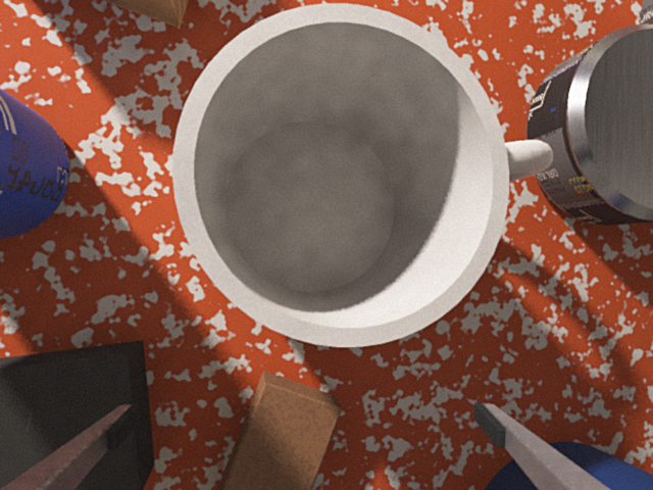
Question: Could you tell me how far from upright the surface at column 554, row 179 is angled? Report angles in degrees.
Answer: 0 degrees.

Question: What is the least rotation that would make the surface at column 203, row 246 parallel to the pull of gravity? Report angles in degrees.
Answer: 90 degrees.

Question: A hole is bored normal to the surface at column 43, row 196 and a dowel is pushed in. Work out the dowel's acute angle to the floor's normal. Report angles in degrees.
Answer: 90 degrees.

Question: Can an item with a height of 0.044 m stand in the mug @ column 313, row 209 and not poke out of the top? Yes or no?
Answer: Yes.

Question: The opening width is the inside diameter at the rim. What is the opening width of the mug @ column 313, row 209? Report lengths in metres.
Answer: 0.080 m.

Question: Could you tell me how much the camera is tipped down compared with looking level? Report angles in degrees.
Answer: 80 degrees.

